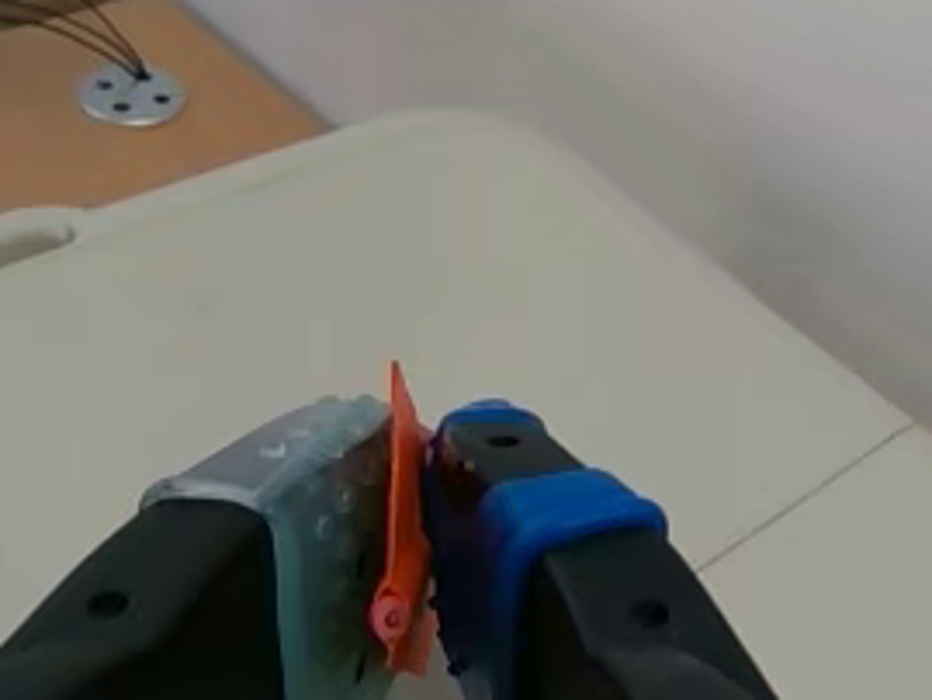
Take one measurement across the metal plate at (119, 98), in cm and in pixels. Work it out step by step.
Physical size ≈ 7.0 cm
Opposite edges: (81, 90), (181, 104)
Size in the image = sqrt((181 - 81)^2 + (104 - 90)^2) = 101 px
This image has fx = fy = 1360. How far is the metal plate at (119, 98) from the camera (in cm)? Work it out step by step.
Distance = focal length * physical size / size in the image = 1360 * 7.0 / 101 = 94.3 cm
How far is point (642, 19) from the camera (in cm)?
73.5
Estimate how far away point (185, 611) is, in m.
0.089
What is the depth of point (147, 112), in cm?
95.5
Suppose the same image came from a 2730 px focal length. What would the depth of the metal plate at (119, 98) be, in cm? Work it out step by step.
Distance = focal length * physical size / size in the image = 2730 * 7.0 / 101 = 189.2 cm
